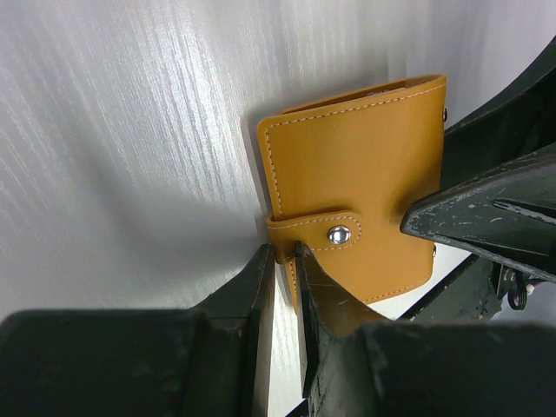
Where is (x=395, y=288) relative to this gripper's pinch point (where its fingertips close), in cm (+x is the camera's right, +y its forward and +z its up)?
(5.8, 2.7, -2.2)

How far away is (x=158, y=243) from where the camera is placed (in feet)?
0.391

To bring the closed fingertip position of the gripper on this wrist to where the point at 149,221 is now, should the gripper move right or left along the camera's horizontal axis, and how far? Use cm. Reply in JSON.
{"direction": "left", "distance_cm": 4.6}

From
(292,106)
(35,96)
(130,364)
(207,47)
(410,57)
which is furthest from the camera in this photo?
(410,57)

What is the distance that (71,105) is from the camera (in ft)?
0.298

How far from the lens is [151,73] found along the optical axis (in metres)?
0.100

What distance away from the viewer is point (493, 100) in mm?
170

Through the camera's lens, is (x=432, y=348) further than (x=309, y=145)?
No

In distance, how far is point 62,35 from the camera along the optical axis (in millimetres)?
85

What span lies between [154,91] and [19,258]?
0.062m

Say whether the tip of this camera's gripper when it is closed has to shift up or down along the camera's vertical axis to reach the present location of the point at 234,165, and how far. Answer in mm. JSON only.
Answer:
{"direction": "up", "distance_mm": 35}

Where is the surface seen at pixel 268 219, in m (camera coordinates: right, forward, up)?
(-0.006, 0.141, -0.004)

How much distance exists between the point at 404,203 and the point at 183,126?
98mm

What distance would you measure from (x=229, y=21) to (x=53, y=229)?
0.275 ft

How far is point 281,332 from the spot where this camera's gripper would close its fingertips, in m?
0.053

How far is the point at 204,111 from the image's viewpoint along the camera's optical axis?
114 mm

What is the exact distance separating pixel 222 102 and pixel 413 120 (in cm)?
7.2

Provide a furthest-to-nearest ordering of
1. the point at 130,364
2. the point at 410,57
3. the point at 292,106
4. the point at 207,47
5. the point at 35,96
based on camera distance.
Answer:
the point at 410,57 → the point at 292,106 → the point at 207,47 → the point at 35,96 → the point at 130,364

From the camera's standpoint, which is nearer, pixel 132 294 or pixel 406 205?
pixel 132 294

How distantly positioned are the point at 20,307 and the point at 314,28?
136 mm

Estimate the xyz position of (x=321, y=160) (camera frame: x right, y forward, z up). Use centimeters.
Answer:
(1.5, 13.1, 1.9)

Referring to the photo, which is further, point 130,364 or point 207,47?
point 207,47

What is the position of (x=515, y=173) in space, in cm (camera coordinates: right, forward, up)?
(8.7, 12.6, 1.3)

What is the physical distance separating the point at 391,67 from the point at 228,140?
0.091m

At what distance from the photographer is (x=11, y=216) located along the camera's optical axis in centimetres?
9.1

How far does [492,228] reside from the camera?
0.460ft

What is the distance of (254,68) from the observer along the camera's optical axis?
0.390ft
